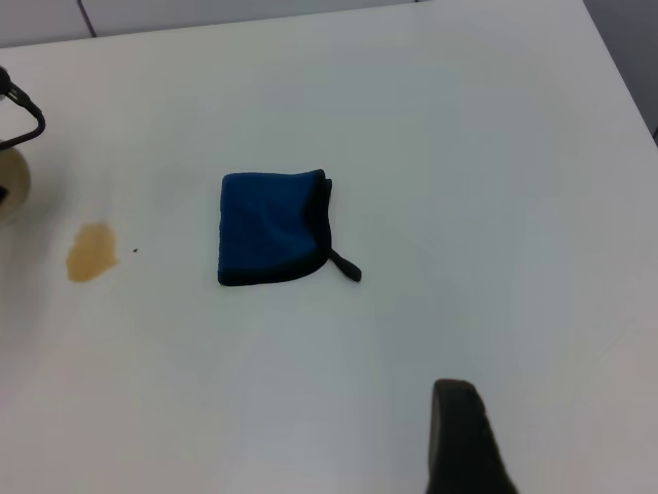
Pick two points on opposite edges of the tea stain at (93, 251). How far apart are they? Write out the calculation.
Actual span: about 4.4 cm
Opposite edges: (68, 255), (114, 249)
Apparent span = sqrt((114 - 68)^2 + (255 - 249)^2) = 46 px
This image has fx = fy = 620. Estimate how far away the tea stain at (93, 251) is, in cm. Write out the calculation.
Distance = focal length * actual span / apparent span = 620 * 4.4 / 46 = 59.3 cm
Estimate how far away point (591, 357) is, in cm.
50.7
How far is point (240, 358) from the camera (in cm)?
52.9
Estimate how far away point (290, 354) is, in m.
0.528
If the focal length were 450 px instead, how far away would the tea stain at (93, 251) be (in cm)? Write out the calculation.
Distance = focal length * actual span / apparent span = 450 * 4.4 / 46 = 43.0 cm
